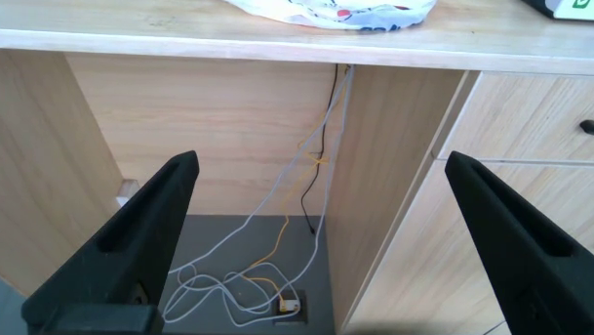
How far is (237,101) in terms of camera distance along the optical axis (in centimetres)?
92.0

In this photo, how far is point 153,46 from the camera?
0.34 metres

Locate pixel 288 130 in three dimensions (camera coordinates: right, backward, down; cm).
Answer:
(-2.7, -99.8, -11.4)

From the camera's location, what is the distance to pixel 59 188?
32.76 inches

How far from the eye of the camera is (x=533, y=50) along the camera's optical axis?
1.157 feet

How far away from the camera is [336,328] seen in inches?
40.17

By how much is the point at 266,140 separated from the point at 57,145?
55.3 cm

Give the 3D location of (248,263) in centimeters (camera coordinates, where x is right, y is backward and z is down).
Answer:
(-18.0, -118.0, 35.2)

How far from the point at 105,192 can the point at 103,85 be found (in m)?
0.35

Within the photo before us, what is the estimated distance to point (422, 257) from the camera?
2.040 ft

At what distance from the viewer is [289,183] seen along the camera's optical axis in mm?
1176

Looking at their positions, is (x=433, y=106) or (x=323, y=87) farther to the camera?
(x=323, y=87)

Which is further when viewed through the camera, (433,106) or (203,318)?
(203,318)

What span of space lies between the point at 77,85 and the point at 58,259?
46.6 cm

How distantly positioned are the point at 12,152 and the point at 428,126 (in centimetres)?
82.7

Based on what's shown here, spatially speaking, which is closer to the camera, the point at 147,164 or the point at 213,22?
the point at 213,22

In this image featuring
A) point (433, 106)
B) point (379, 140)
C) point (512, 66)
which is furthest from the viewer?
point (379, 140)

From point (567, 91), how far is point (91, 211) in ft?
3.72

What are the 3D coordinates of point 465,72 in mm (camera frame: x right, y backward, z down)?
(193, -367, -109)

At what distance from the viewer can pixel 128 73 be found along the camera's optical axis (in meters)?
0.86

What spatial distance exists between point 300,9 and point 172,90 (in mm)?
659

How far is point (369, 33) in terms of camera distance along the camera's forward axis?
35.8cm

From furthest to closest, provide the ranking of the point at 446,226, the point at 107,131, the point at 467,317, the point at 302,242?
the point at 302,242 → the point at 107,131 → the point at 467,317 → the point at 446,226
